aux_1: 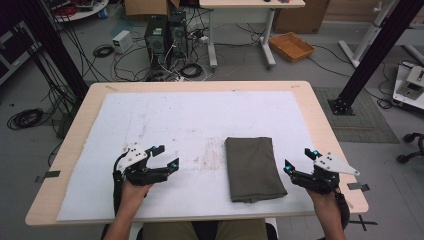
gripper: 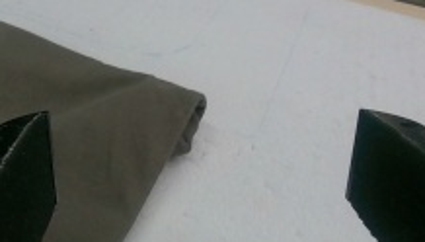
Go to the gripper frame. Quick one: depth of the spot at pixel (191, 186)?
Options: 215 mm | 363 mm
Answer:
215 mm
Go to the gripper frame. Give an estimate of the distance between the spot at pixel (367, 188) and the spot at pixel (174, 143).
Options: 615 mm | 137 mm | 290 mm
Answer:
137 mm
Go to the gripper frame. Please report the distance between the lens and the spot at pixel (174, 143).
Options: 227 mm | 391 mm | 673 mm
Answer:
227 mm
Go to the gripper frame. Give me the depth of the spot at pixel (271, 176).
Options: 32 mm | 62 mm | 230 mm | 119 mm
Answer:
230 mm
